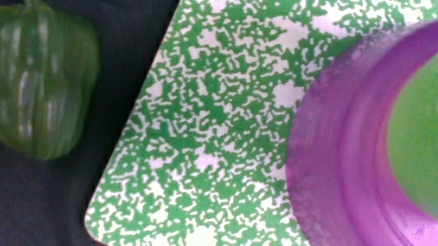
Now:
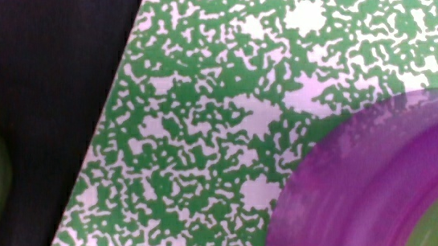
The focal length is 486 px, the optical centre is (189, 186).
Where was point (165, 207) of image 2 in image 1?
[214, 101]
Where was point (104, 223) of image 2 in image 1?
[166, 111]
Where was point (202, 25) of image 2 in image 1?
out of view
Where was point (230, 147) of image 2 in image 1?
[267, 57]
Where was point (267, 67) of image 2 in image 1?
out of view
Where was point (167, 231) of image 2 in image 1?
[214, 120]
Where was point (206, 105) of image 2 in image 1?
[251, 23]
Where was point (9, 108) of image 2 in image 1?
[95, 18]
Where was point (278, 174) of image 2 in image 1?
[303, 80]
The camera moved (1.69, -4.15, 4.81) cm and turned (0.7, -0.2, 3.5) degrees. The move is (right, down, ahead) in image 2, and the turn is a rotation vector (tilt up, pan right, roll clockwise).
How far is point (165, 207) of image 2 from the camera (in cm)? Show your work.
In image 1: (214, 101)
Lens distortion: small
Corrected for the turn = (214, 101) rotated by (-0.7, 0.2, -3.5) degrees = (211, 106)
Disparity in y = 106 - 207 = -101 px
Pixels from centre = 106 - 186 = -80 px
Depth = (focal length * move down - pixels from centre * move ahead) / disparity = (486 * (-4.15) - (-80) * 4.81) / (-101) = (-2016.9 - (-384.8)) / (-101) = -1632.1 / (-101) = 16.2 cm
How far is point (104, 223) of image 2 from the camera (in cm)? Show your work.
In image 1: (166, 111)
Lens distortion: small
Corrected for the turn = (166, 111) rotated by (-0.7, 0.2, -3.5) degrees = (163, 119)
Disparity in y = 119 - 223 = -104 px
Pixels from centre = 119 - 186 = -67 px
Depth = (focal length * move down - pixels from centre * move ahead) / disparity = (486 * (-4.15) - (-67) * 4.81) / (-104) = (-2016.9 - (-322.27)) / (-104) = -1694.63 / (-104) = 16.3 cm
